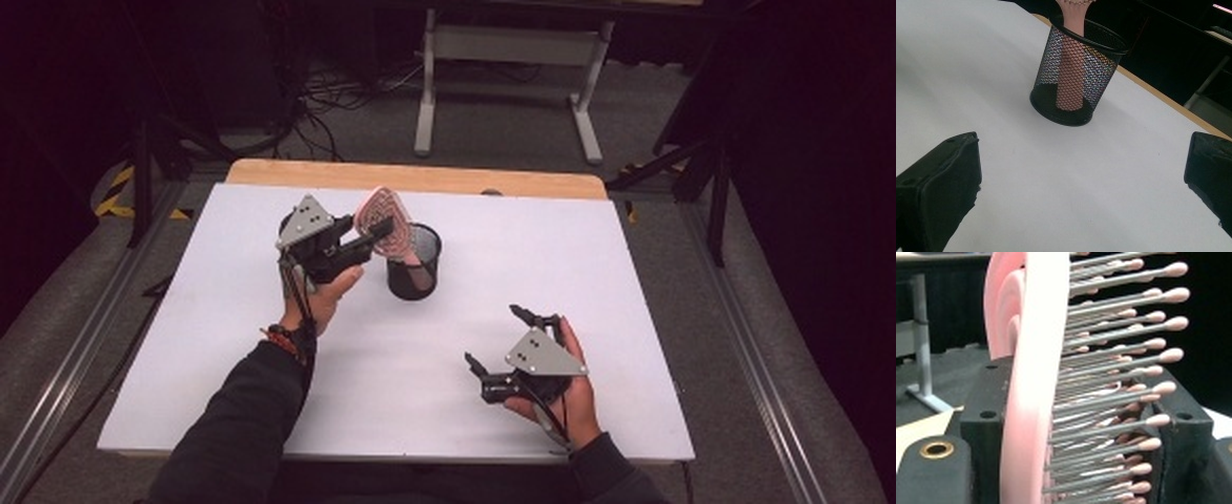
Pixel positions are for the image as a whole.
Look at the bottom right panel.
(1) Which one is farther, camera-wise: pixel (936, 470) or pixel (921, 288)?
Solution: Pixel (921, 288)
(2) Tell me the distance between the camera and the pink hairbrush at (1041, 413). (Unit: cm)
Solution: 7.6 centimetres
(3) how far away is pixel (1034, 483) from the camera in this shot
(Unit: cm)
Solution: 7.6 centimetres
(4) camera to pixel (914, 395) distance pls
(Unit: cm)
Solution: 186.5 centimetres
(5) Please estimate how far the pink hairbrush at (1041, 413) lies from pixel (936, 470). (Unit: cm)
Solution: 2.2 centimetres
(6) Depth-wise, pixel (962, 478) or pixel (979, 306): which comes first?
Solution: Pixel (962, 478)
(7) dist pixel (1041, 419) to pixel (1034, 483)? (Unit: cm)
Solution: 1.3 centimetres
